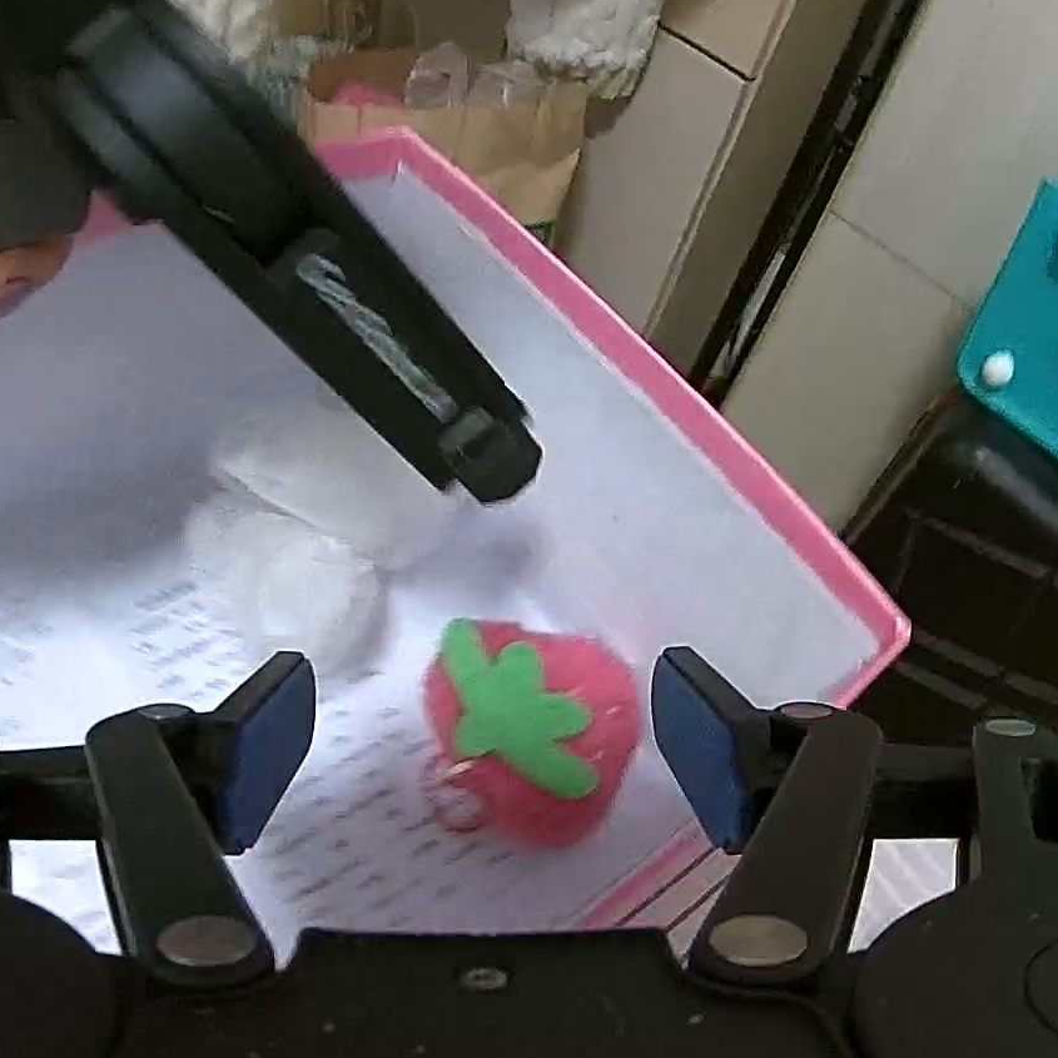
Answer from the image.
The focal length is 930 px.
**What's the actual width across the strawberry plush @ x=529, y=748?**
Maybe 5.9 centimetres.

